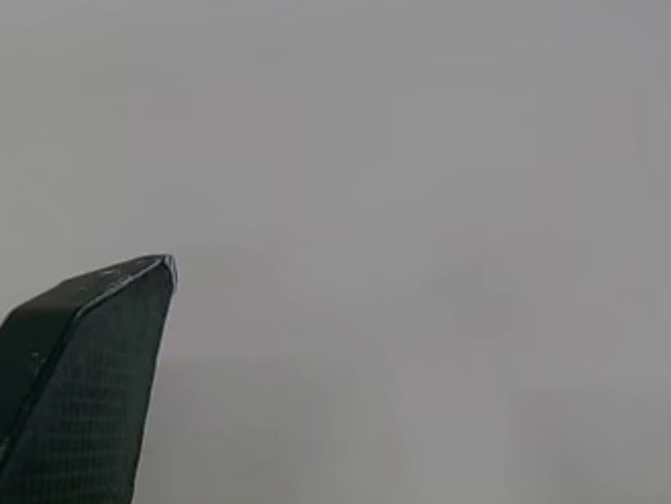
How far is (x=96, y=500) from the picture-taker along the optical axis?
7.9cm

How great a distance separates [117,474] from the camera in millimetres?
85

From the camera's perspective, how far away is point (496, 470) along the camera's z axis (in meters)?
0.131

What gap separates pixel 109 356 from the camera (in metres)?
0.082

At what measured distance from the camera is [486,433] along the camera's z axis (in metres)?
0.135

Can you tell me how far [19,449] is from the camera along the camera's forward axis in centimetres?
6.5

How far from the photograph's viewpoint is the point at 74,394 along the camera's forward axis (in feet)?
0.243

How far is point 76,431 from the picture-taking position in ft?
0.244
